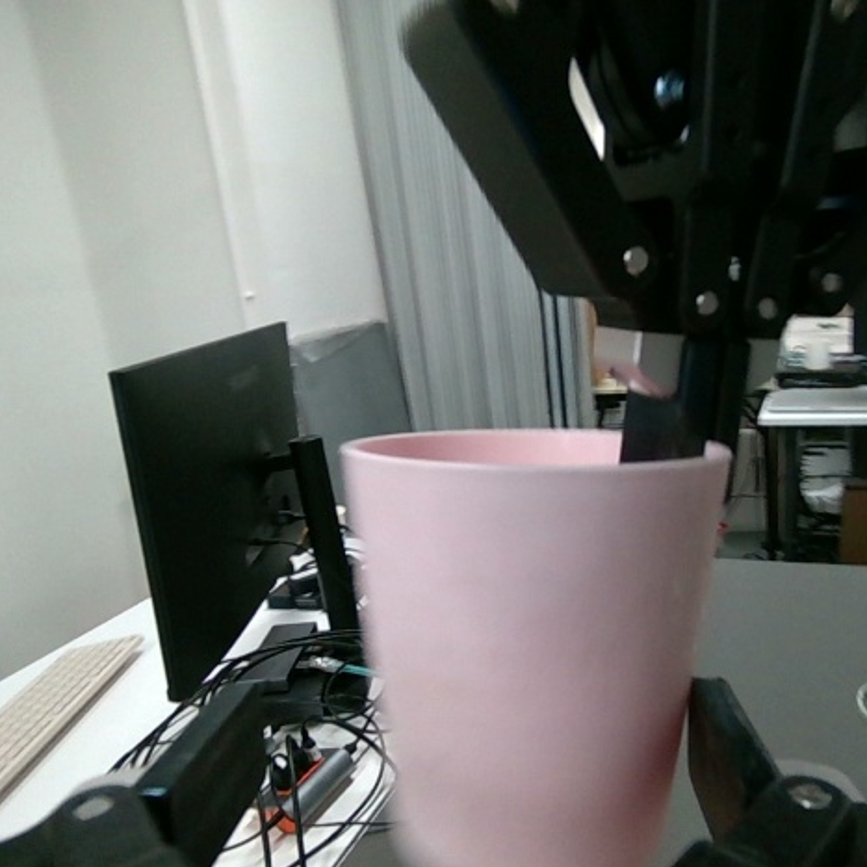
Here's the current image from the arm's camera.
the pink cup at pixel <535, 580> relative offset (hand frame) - Right 13 millimeters / up 46 millimeters / back 45 millimeters
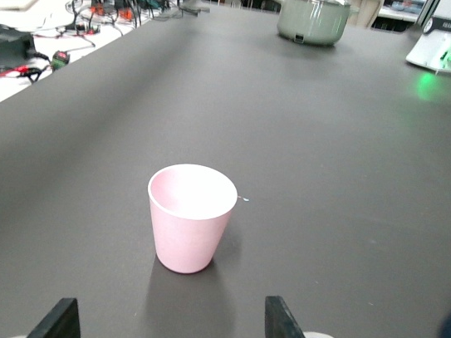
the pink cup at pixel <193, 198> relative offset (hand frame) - Right 10 millimeters / up 48 millimeters / forward 156 millimeters
